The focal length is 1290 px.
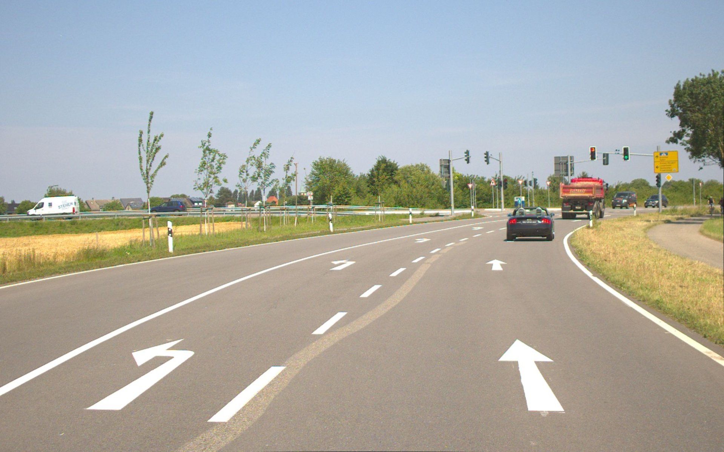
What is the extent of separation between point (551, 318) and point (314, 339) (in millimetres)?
3895

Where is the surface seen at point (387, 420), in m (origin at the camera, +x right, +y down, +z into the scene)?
(0.19, 1.34, 8.75)

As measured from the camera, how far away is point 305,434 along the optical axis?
8.29 meters

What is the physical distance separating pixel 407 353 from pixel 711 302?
21.2 ft

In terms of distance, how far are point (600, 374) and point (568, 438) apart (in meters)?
2.93

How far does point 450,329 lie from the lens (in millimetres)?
14919

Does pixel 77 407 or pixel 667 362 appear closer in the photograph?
pixel 77 407

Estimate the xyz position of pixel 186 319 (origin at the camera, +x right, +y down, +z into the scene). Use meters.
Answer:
(-2.19, 1.23, 16.35)

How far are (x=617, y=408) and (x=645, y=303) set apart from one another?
32.6 feet

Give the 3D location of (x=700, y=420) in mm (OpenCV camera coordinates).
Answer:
(2335, 1356, 8854)

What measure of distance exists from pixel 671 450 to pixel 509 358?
4461mm

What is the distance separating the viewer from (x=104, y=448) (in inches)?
305

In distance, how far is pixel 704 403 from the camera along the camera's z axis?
9620 millimetres

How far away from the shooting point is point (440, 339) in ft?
45.3

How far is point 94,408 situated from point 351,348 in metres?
4.21

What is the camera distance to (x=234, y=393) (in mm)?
10039

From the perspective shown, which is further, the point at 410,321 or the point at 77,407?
the point at 410,321

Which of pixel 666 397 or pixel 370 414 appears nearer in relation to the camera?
pixel 370 414

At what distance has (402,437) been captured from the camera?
811 cm

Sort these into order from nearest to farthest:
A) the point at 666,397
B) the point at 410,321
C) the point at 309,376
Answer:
the point at 666,397
the point at 309,376
the point at 410,321

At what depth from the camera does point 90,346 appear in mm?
13361

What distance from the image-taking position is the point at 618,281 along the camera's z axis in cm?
2379

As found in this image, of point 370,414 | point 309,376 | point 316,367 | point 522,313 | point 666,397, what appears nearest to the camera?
point 370,414
